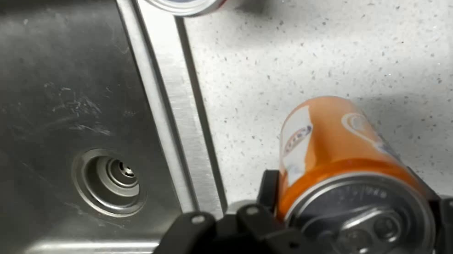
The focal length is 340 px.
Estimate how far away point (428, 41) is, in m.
0.239
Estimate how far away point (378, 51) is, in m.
0.246
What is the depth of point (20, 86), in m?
0.450
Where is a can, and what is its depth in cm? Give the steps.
Location: (352, 195)
Edge pixels: (279, 179), (417, 179)
Size in the image = 417 - 279 = 138 px
Actual size ≈ 5.5 cm
Distance = focal length · actual size / size in the image = 340 · 5.5 / 138 = 13.6 cm
